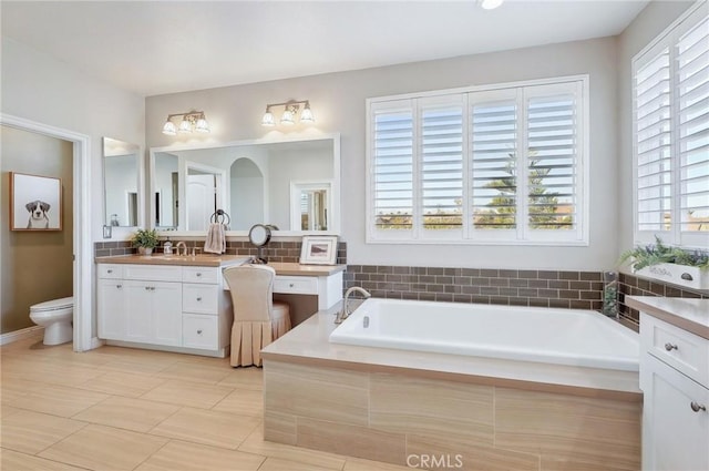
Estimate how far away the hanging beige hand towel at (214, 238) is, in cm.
355.1
